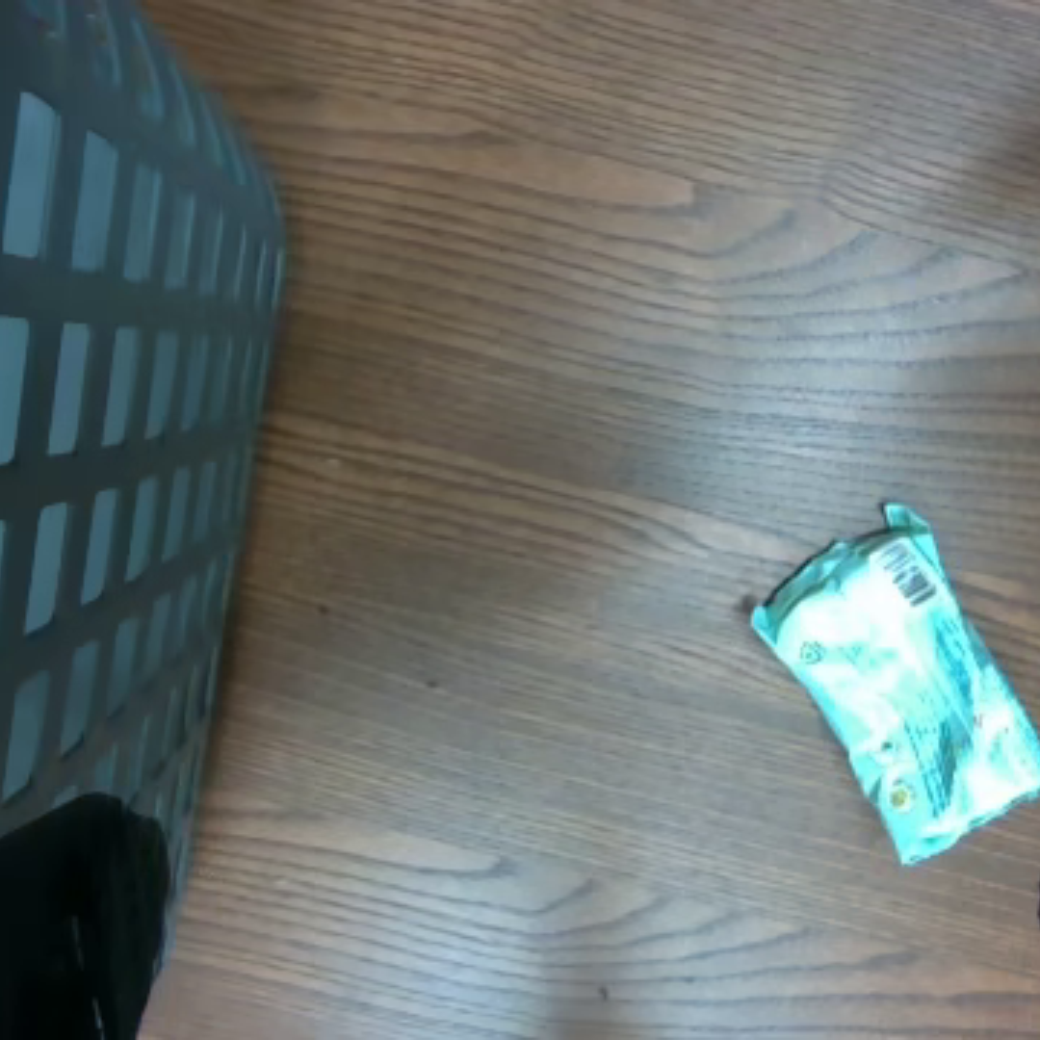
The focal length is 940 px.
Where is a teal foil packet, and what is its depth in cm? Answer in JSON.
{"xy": [859, 622], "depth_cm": 35.7}
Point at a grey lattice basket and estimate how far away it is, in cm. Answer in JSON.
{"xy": [67, 275], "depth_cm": 17.3}
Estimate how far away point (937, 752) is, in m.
0.36
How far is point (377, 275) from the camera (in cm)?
36.3
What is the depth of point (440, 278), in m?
0.36
